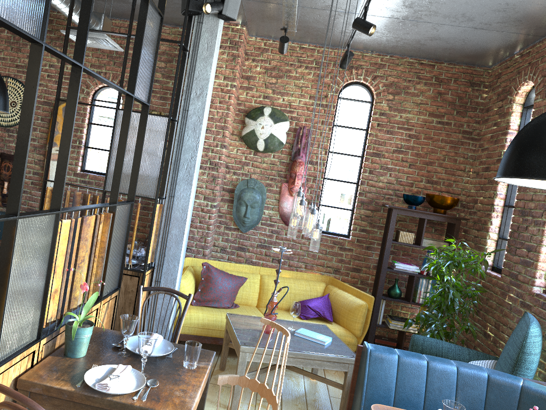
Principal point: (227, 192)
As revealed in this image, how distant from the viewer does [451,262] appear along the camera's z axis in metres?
3.97

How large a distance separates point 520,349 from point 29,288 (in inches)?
115

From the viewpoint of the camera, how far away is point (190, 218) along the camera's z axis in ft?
13.5

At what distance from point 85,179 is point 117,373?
153 inches

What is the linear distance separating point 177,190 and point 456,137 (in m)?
3.21

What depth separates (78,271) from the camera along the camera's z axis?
2.51 meters

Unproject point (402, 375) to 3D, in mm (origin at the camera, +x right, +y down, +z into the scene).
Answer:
(1028, 1076, 2771)

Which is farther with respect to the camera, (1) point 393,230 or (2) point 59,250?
(1) point 393,230

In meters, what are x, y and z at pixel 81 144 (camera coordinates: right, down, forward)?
(-1.77, -0.58, 5.67)

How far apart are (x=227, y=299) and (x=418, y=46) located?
322 centimetres

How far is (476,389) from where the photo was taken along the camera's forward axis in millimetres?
2720

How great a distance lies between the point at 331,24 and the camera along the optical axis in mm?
4604

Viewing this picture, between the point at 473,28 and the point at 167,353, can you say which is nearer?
the point at 167,353

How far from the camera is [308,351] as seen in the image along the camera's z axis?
352cm

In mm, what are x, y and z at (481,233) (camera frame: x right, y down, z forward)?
(2491, 395, 4627)

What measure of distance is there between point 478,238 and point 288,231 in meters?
2.10

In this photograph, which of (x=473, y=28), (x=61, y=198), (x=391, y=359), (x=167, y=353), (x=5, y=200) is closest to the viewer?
(x=61, y=198)

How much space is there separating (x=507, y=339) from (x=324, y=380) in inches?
60.6

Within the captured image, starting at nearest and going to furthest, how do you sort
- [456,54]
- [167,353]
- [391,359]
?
[167,353]
[391,359]
[456,54]

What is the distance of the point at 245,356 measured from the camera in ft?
11.3

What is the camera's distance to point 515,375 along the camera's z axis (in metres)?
2.94

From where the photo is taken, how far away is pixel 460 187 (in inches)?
203

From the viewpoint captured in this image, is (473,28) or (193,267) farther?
(193,267)
